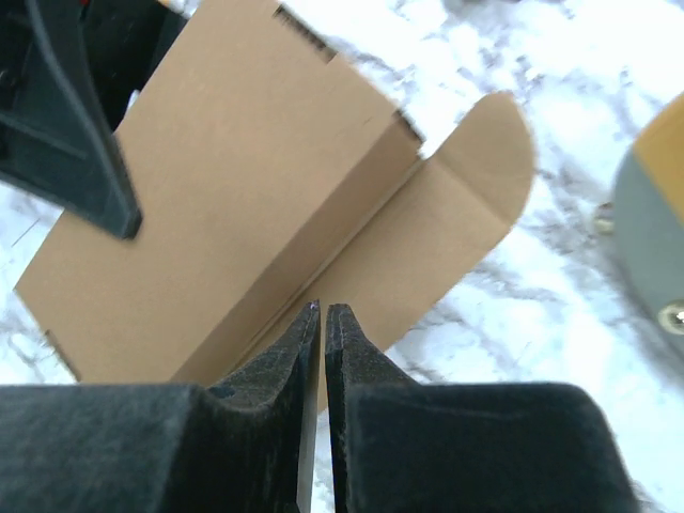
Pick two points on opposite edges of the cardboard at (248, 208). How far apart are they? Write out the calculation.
Actual span ≈ 14.9 cm
Endpoints: (120, 125), (418, 318)
Span in pixels = √((418 - 120)² + (318 - 125)²) = 355 px
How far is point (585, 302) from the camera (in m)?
0.33
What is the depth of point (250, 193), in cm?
15.5
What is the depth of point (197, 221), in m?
0.16
